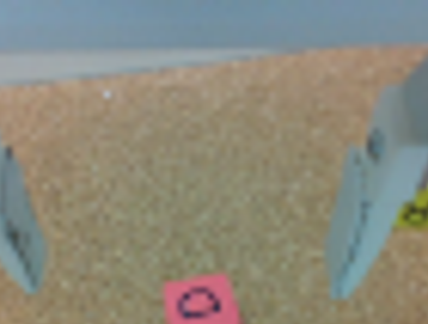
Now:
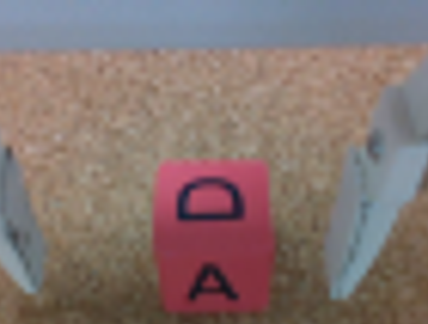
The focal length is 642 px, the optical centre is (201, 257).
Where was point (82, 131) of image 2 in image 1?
[94, 264]
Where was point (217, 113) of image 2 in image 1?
[179, 237]
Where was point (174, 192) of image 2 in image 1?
[176, 302]
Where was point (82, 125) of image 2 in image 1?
[93, 260]
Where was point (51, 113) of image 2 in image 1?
[70, 254]
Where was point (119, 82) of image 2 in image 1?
[109, 225]
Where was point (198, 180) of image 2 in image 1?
[189, 292]
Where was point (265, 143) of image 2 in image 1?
[216, 253]
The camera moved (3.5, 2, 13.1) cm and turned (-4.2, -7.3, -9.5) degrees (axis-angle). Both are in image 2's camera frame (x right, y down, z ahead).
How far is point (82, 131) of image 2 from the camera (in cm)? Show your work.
Match in image 1: (94, 264)
Lens distortion: small
With the camera's turn undone = (94, 264) rotated by (4.2, 7.3, 9.5) degrees = (180, 206)
Parallax in x = 180 - 82 = 98 px
Pixels from centre = 180 - 201 = -21 px
Depth = (focal length × move right - pixels from centre × move ahead) / parallax = (642 × 3.5 - (-21) × 13.1) / 98 = (2247 - (-275.1)) / 98 = 2522.1 / 98 = 25.7 cm
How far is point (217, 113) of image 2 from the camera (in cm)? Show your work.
Match in image 1: (179, 237)
Lens distortion: small
With the camera's turn undone = (179, 237) rotated by (4.2, 7.3, 9.5) degrees = (268, 193)
Parallax in y = 193 - 113 = 80 px
Pixels from centre = 193 - 257 = -64 px
Depth = (focal length × move down - pixels from centre × move ahead) / parallax = (642 × 2 - (-64) × 13.1) / 80 = (1284 - (-838.4)) / 80 = 2122.4 / 80 = 26.5 cm
